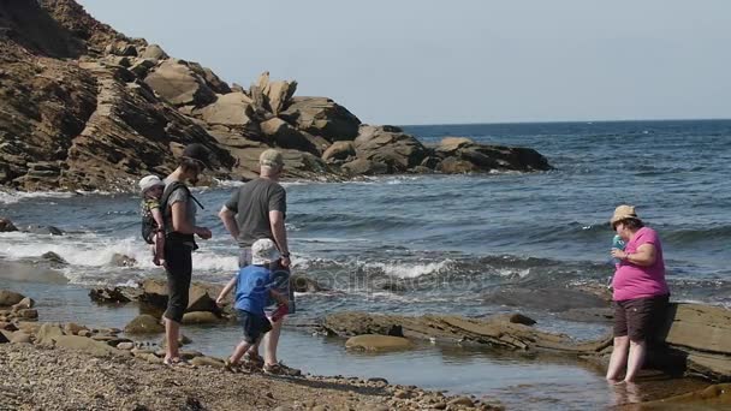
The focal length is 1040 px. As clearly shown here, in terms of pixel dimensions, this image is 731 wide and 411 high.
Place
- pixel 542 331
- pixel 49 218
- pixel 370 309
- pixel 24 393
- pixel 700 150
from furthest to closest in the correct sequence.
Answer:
pixel 700 150
pixel 49 218
pixel 370 309
pixel 542 331
pixel 24 393

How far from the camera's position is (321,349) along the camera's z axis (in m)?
11.3

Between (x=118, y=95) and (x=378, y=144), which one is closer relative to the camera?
(x=118, y=95)

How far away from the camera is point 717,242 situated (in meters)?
22.0

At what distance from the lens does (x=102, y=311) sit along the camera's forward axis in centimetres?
1380

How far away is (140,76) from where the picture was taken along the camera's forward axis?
49.4 meters

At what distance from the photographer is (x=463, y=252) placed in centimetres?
2103

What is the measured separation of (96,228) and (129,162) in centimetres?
1336

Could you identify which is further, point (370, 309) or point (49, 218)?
point (49, 218)

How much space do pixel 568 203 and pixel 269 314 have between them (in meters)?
25.3

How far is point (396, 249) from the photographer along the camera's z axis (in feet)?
71.1

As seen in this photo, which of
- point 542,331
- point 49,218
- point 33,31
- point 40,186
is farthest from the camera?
point 33,31

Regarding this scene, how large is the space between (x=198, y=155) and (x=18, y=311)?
5.49 m

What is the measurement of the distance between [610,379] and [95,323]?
251 inches

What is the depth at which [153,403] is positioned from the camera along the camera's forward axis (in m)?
6.29

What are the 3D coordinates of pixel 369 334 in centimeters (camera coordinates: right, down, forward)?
(5, 144, 1166)

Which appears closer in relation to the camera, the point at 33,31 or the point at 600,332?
the point at 600,332

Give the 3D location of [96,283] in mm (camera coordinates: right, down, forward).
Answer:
(-4408, 1272, 17109)

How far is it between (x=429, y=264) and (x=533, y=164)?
37.0 m

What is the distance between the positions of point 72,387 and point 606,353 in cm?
585

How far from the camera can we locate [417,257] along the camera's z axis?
19.8m

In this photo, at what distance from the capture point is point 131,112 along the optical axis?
4188 cm

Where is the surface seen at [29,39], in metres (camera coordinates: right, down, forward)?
(-15.94, -7.90, 49.47)
